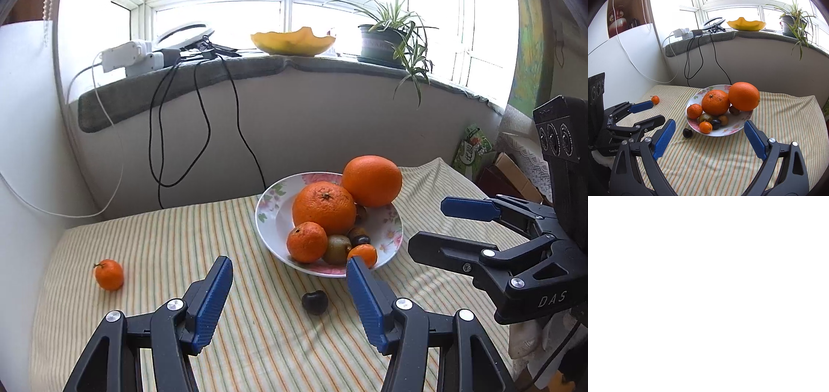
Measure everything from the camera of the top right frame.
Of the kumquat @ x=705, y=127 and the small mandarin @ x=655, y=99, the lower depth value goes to the kumquat.
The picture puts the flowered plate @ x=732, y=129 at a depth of 182 mm.
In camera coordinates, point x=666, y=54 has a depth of 494 mm.
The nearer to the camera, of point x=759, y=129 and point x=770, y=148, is point x=770, y=148.
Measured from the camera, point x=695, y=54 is 437 mm away.
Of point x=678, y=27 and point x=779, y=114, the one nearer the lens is point x=779, y=114.
